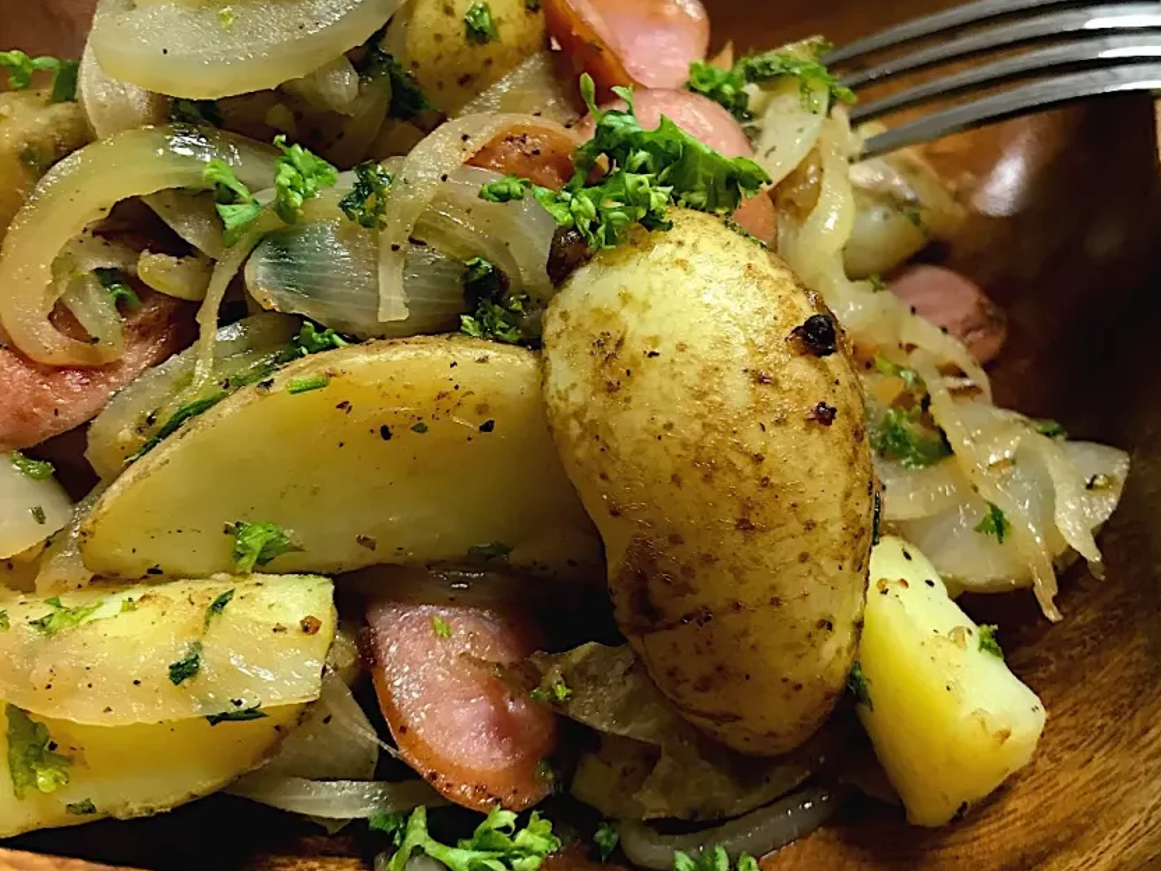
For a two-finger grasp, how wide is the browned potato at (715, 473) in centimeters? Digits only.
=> 3.3
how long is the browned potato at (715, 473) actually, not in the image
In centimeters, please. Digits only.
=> 6.4
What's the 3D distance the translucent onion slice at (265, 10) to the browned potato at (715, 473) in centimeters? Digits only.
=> 8.5
